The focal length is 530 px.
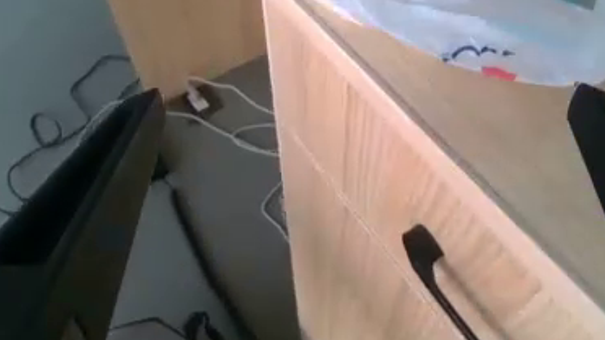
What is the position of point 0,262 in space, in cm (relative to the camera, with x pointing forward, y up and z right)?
(7.9, -1.3, -4.2)

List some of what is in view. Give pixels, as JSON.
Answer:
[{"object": "drawer handle", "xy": [423, 252]}]

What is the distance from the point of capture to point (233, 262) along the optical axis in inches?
52.52

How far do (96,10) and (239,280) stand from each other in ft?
3.474

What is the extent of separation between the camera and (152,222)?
140.6 cm

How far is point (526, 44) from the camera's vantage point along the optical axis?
0.181 metres

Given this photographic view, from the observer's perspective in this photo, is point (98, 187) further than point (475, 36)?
No

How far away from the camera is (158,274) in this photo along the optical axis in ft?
4.433

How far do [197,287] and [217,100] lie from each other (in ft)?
1.712

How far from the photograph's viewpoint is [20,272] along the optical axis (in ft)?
0.250

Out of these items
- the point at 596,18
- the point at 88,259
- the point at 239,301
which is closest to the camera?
the point at 88,259

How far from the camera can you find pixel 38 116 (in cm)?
162.4

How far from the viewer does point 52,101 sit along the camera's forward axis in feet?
5.367

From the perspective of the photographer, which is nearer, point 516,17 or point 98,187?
point 98,187

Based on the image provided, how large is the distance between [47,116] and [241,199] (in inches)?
26.76

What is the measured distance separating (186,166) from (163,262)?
258 mm

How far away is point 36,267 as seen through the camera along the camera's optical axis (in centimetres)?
7.7

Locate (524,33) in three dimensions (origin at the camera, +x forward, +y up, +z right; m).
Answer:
(0.180, 0.048, 0.078)
